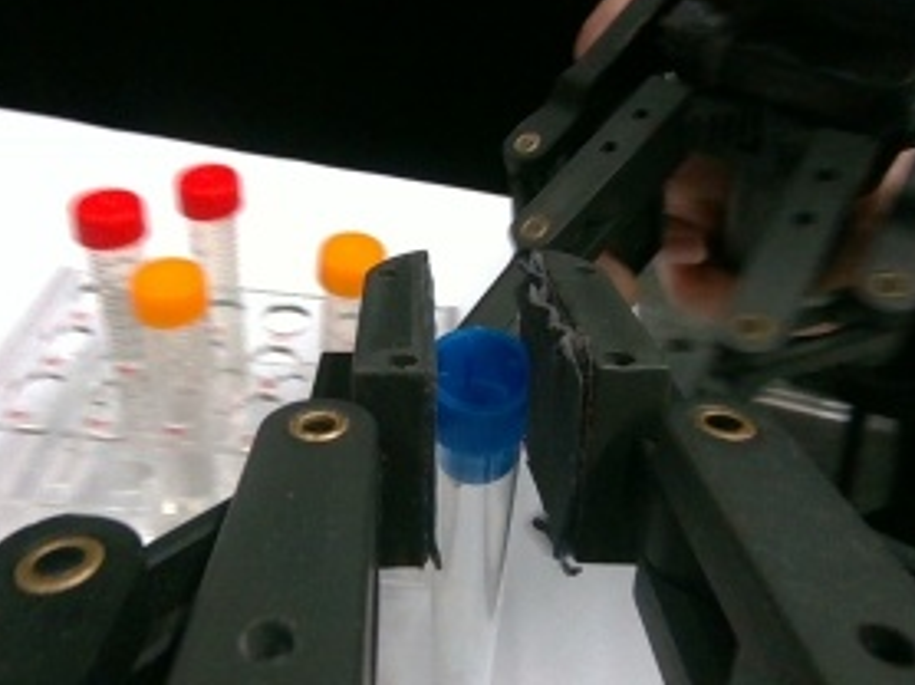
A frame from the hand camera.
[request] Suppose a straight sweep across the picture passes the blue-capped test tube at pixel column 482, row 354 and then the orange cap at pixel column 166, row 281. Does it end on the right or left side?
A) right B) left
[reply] B
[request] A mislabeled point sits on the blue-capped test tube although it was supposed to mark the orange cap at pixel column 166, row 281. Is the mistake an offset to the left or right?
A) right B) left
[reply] A
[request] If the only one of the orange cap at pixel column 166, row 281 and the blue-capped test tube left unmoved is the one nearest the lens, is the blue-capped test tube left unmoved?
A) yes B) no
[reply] A
